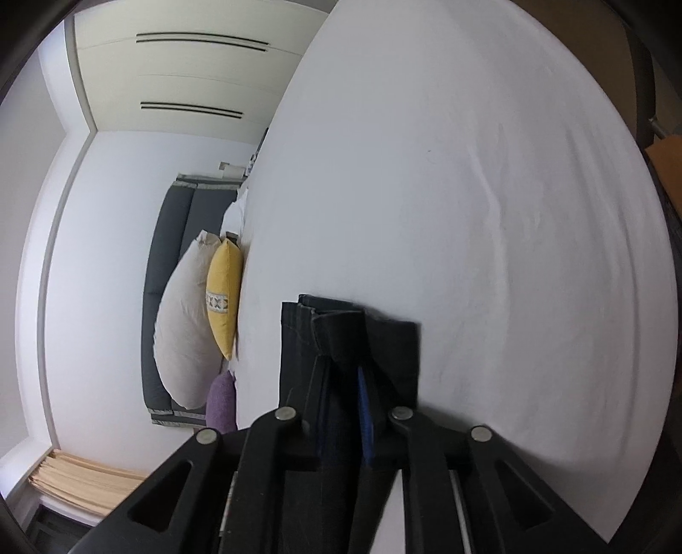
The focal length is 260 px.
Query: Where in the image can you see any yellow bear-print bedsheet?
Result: Yellow bear-print bedsheet not visible
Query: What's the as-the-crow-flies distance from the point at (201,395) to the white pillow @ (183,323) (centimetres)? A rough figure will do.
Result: 44
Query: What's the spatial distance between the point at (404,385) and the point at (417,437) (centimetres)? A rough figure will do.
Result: 4
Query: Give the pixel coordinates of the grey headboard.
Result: (170,238)
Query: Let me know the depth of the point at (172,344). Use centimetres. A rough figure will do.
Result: 121
